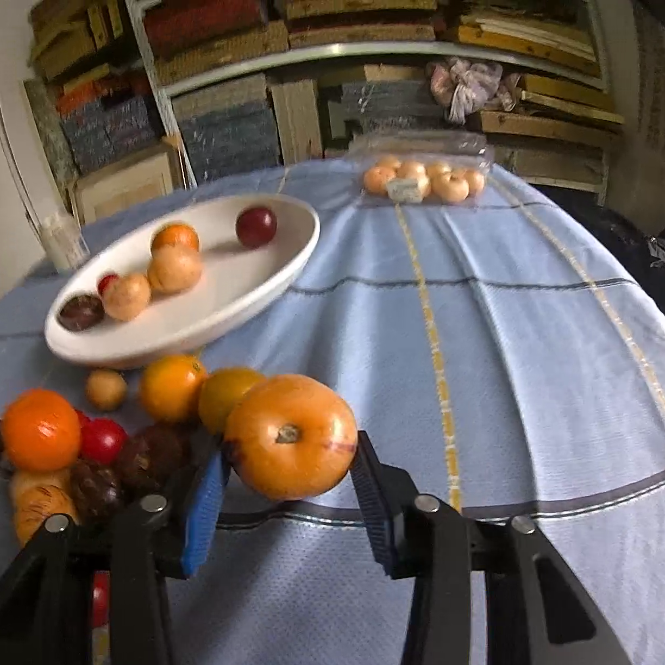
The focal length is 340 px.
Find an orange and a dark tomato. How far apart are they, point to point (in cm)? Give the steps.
Orange: pixel (38, 425), depth ≈ 12.1 cm
Dark tomato: pixel (256, 224), depth ≈ 27.4 cm
Gap in the image plane ≈ 17.1 cm
Depth gap = 27.4 − 12.1 = 15.3 cm
Distance = √(gap in the image plane² + depth gap²) = √(17.1² + 15.3²) = 22.9 cm
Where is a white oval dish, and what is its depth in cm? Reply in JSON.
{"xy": [240, 283], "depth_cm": 25.7}
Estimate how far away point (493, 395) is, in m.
0.147
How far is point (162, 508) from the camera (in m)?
0.073
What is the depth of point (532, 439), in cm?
12.4
